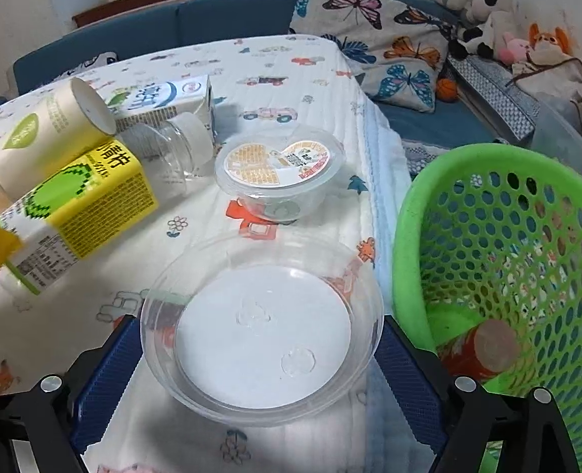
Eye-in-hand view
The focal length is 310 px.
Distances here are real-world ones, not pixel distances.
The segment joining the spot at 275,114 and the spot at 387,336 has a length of 219mm.
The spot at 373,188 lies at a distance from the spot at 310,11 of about 1026mm.
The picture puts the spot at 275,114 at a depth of 263mm.
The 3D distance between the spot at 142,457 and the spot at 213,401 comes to 42mm.
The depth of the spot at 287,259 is 158mm.
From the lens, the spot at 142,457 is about 94mm away.
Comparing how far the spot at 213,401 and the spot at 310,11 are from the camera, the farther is the spot at 310,11.
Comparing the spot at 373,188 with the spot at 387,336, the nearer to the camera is the spot at 387,336.
